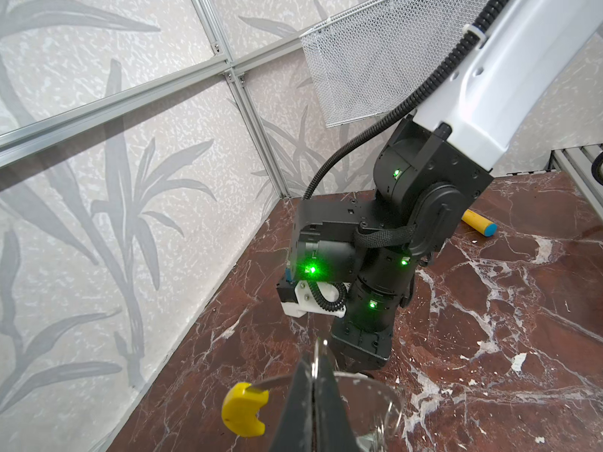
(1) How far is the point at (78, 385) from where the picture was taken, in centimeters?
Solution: 42.1 cm.
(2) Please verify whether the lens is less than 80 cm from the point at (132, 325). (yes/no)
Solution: yes
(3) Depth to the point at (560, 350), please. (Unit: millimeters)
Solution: About 285 mm.
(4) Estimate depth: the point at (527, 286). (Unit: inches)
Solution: 13.9 in, roughly.
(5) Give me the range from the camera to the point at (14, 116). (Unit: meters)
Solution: Its depth is about 0.374 m.
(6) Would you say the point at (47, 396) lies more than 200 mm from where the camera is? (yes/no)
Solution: yes
